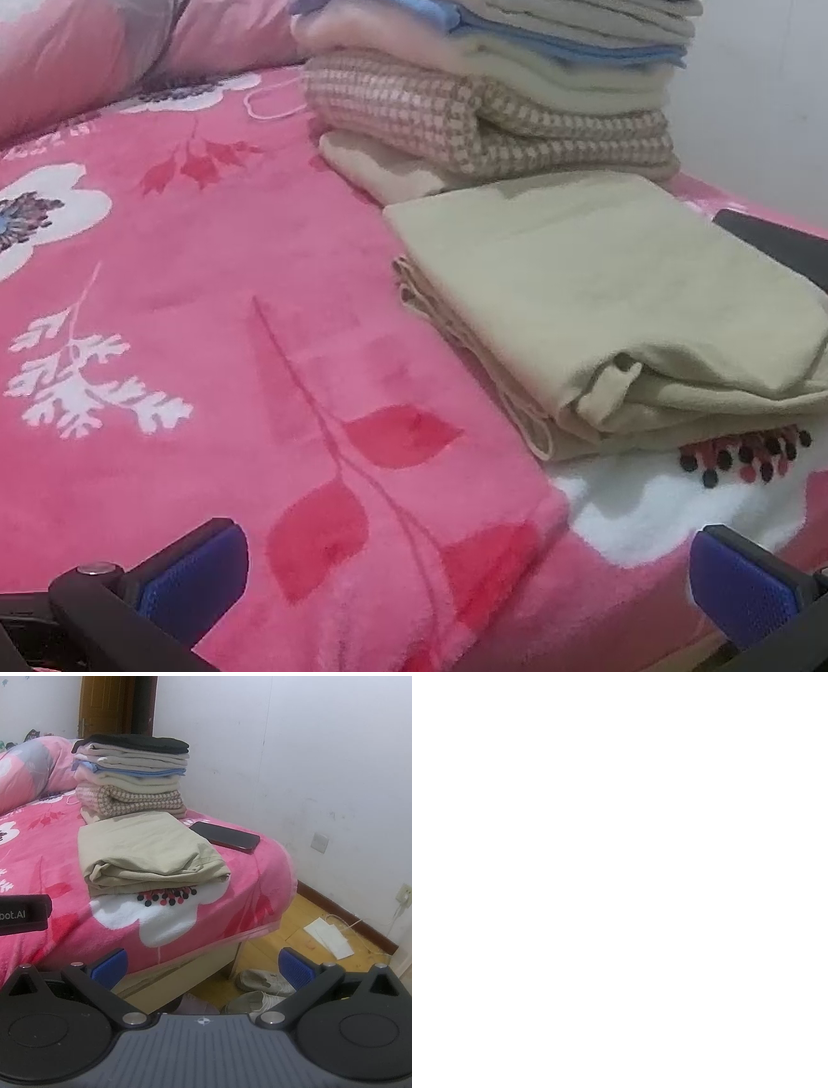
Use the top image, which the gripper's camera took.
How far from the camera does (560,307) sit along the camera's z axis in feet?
1.045

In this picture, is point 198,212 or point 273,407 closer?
point 273,407

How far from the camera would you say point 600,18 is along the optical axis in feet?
1.463

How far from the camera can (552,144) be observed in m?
0.492

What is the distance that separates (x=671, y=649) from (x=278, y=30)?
2.930 feet

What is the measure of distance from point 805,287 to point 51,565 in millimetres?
409

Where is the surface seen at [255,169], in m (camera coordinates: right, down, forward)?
(-0.146, -0.152, 0.623)

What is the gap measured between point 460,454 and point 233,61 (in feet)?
2.583

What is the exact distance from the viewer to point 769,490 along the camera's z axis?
314mm

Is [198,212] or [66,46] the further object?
[66,46]

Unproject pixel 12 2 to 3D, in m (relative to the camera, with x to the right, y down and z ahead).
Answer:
(-0.458, -0.378, 0.630)

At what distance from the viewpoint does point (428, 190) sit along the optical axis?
0.481 m

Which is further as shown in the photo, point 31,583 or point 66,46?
point 66,46

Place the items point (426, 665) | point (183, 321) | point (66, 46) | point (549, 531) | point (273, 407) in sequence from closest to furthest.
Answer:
point (426, 665) → point (549, 531) → point (273, 407) → point (183, 321) → point (66, 46)

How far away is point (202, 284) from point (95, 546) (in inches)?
8.89

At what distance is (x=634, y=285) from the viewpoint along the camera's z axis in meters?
0.359

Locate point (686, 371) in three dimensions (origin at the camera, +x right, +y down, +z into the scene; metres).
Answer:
(0.115, 0.014, 0.281)

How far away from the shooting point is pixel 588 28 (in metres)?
0.446

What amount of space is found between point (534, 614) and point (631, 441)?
91mm

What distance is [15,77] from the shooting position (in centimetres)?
65.1

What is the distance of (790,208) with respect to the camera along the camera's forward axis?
3.959 feet

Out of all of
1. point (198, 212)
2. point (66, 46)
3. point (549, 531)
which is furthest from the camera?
point (66, 46)

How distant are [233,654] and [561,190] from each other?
367mm
